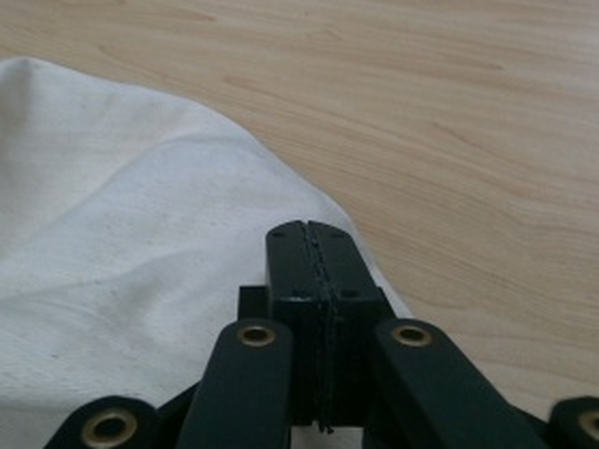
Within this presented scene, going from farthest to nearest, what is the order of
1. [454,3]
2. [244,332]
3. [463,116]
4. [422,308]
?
[454,3] > [463,116] > [422,308] > [244,332]

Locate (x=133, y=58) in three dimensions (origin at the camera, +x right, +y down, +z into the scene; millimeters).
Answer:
(-101, -101, 276)

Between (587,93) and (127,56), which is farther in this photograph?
(127,56)

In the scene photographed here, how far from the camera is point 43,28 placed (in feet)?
0.980

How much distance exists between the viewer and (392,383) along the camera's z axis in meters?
0.065

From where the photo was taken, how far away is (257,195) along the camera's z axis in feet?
0.548

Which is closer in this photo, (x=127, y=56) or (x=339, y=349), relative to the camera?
(x=339, y=349)

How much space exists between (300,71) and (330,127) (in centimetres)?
4.9

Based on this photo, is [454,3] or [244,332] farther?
[454,3]

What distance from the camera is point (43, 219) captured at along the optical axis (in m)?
0.194

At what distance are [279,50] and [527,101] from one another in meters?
0.138

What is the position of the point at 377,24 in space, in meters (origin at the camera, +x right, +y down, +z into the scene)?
(0.048, -0.123, 0.292)

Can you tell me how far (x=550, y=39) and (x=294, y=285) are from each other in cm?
26.9

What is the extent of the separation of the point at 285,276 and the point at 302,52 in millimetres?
218

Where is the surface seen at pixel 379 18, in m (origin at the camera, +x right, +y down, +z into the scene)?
(0.050, -0.129, 0.296)

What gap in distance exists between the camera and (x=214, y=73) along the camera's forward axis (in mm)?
265

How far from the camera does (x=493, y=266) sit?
0.189 meters

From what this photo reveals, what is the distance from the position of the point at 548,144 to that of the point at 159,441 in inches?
9.00

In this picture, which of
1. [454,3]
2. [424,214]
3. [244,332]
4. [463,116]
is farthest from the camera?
[454,3]

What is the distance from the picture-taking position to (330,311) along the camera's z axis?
81mm

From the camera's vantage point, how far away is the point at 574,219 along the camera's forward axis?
0.202 metres

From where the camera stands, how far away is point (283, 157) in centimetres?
22.5

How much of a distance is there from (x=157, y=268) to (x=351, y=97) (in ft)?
0.485
